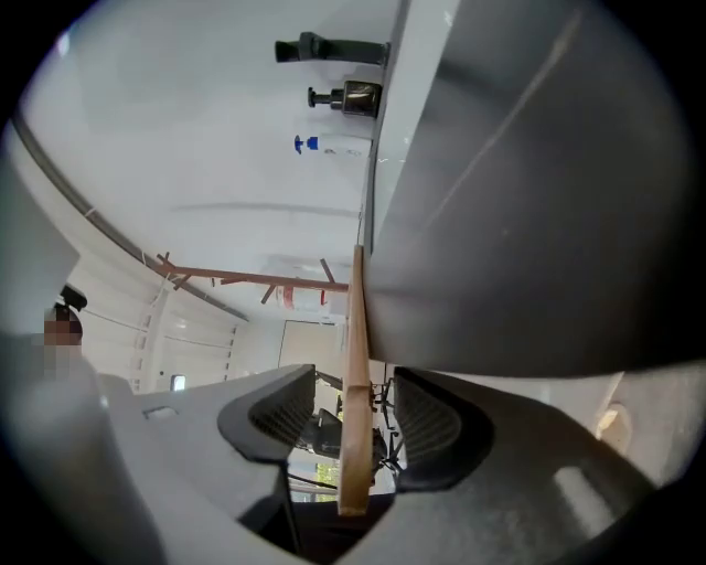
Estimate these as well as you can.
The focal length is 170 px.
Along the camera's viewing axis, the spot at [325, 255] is 0.864 m out.
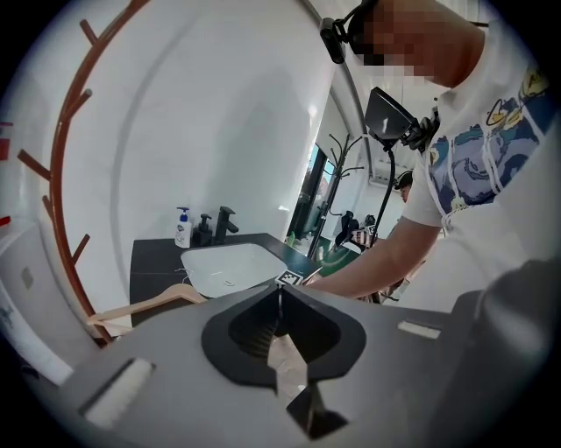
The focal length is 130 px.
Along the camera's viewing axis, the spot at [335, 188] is 1.042 m out.
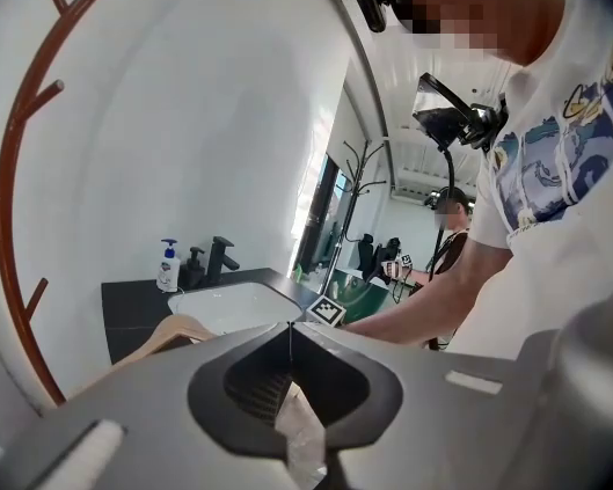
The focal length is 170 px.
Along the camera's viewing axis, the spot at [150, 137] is 0.340 m out.
